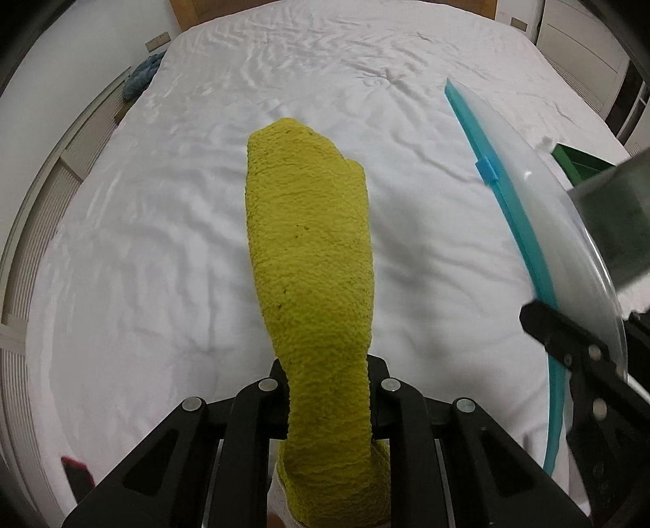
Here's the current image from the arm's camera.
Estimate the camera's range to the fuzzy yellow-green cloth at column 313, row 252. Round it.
The depth is 8 centimetres.
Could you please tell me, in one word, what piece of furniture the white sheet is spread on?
Bed
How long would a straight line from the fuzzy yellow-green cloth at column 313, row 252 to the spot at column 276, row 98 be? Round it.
Around 36 centimetres.
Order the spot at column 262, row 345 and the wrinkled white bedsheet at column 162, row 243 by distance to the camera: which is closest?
Should be the spot at column 262, row 345.
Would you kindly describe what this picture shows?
A wide-angle view shows black gripper jaws around a folded fuzzy cloth above a white-sheeted surface, with a clear zip bag held by another black gripper on the right.
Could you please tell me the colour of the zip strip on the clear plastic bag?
The zip strip is turquoise blue.
